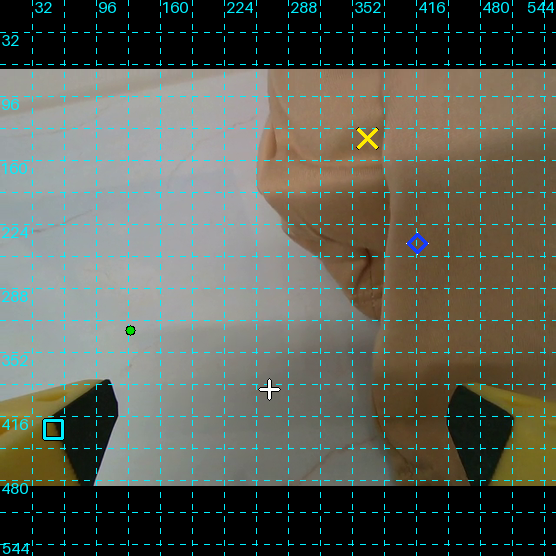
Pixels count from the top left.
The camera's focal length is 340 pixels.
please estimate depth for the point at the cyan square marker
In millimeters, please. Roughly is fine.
71 mm

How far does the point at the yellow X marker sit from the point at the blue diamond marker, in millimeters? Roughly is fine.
30 mm

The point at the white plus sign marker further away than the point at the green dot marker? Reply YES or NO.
NO

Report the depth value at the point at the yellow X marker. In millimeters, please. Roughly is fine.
88 mm

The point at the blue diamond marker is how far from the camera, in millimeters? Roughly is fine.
86 mm

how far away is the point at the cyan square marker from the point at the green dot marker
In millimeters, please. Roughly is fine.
124 mm

